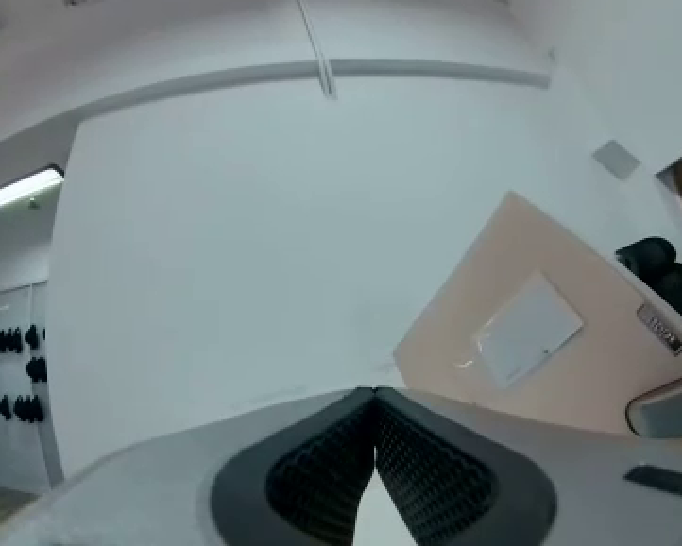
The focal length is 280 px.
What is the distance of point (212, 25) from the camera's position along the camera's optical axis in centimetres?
100.9

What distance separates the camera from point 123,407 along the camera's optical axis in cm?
64.5

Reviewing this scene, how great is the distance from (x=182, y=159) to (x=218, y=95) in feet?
1.043

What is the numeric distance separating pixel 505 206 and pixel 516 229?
25 mm

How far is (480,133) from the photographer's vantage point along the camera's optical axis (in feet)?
3.227

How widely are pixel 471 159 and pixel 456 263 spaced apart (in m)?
0.432

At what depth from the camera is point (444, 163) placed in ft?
3.022

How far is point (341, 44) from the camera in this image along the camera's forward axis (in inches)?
39.42

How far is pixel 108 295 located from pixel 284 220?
0.564m

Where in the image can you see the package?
(541, 325)

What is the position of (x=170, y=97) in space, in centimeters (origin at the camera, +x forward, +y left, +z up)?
(92.5, 68.4, 67.0)

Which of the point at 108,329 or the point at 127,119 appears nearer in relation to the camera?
the point at 108,329

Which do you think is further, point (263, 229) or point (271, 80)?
point (271, 80)

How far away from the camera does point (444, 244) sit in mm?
832

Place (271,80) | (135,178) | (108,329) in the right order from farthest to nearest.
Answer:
(271,80) > (135,178) > (108,329)

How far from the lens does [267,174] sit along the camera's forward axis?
0.854m

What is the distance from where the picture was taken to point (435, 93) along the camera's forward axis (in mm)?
1027

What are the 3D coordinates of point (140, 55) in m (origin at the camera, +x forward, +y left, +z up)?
(0.933, 0.918, 0.932)
